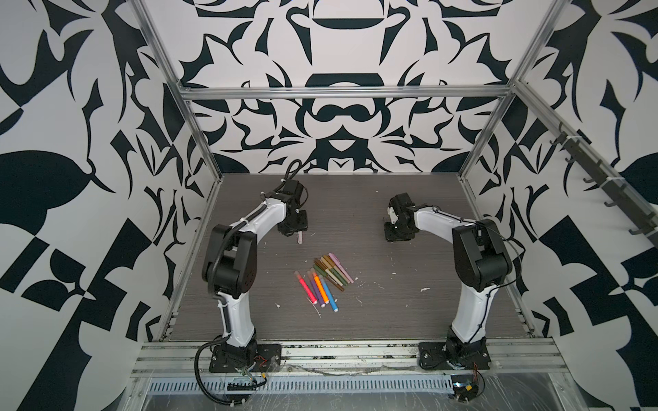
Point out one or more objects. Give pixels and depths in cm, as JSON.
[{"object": "tan pen ochre cap", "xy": [324, 256], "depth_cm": 95.5}, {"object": "cream pen brown cap", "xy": [316, 261], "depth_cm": 94.3}, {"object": "white cable duct", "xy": [334, 383], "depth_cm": 71.3}, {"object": "brown pen green cap", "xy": [321, 272], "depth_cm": 91.5}]
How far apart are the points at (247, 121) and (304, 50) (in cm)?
36.3
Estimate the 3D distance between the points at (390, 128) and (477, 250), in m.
0.688
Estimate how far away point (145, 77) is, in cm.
80.5
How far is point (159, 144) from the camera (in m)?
0.866
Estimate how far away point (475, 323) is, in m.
0.607
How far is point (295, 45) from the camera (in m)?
0.844
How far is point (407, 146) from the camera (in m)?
1.168
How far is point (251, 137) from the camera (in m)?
1.115
